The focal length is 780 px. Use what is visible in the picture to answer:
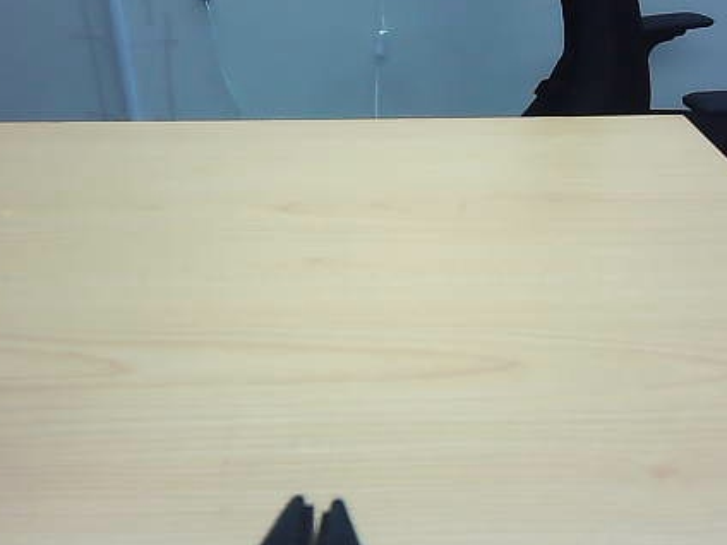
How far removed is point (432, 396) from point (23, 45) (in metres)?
1.77

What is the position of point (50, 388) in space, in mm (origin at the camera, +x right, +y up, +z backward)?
(-150, -55, -386)

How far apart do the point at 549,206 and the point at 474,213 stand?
5.6 centimetres

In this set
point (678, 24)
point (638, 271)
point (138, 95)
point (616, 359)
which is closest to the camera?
point (616, 359)

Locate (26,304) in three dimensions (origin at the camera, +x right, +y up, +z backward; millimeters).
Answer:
(-190, -17, -453)

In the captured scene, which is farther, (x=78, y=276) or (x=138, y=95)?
(x=138, y=95)

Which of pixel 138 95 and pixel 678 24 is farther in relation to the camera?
pixel 138 95

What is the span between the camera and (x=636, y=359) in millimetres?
390

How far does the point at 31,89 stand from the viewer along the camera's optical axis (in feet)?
6.17

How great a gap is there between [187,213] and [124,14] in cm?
141.5

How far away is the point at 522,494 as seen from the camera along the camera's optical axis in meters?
0.32

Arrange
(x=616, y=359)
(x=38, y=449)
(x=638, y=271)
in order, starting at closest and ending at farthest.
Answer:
(x=38, y=449) → (x=616, y=359) → (x=638, y=271)

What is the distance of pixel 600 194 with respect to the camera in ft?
1.84

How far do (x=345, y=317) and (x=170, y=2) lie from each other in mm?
1542

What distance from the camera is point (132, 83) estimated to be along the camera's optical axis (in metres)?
1.86

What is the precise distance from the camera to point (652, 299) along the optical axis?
1.433 feet

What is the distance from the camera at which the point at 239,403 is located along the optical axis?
37.1 cm

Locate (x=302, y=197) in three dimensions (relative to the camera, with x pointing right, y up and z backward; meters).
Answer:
(-0.044, 0.054, -0.567)

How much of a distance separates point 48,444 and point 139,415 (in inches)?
1.53

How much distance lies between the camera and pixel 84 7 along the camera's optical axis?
5.835 feet

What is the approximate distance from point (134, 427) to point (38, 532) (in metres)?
0.06

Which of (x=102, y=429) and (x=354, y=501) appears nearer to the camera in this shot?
(x=354, y=501)

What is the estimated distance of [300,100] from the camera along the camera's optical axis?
6.112 feet
